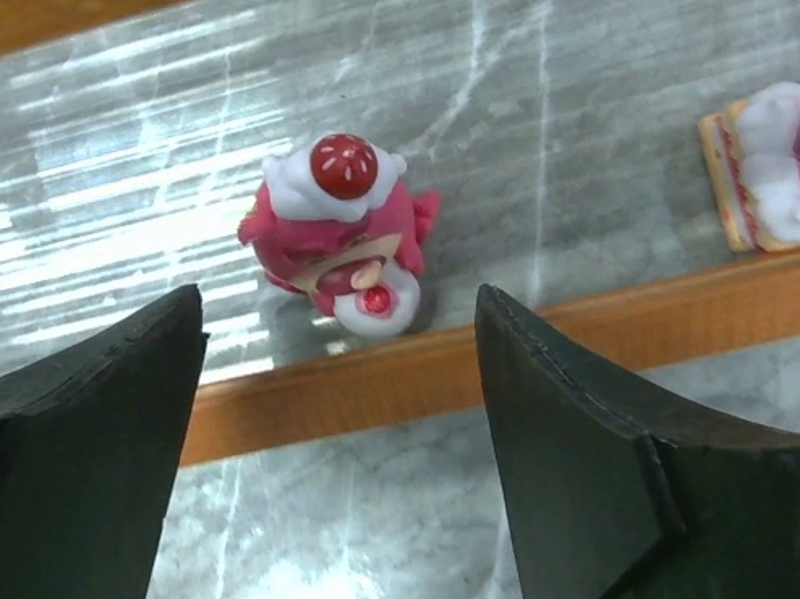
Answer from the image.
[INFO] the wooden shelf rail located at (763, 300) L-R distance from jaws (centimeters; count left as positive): -10
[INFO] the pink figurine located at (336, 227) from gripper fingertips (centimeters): 3
